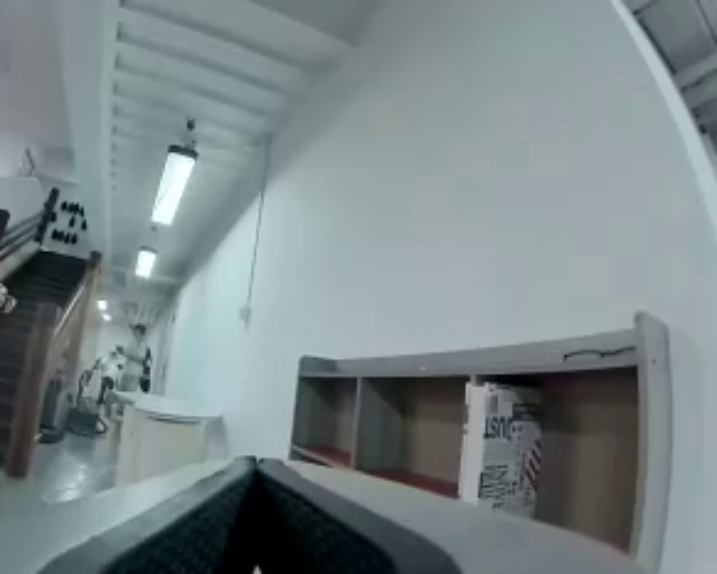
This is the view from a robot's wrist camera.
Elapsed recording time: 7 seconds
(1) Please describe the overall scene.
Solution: The view is tilted upwards in a large room with a plain white wall and bright hanging lights. A grey shelving unit with open compartments stands against the wall and holds an item covered in printed lettering. A dark staircase is visible on the left, with a cluttered area farther back.
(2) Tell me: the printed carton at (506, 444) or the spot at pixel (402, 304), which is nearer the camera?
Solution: the printed carton at (506, 444)
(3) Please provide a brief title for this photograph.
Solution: Robot gripper in a white-walled interior
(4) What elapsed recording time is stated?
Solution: 7 seconds
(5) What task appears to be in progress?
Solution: Unclear; possibly handling items near a shelf
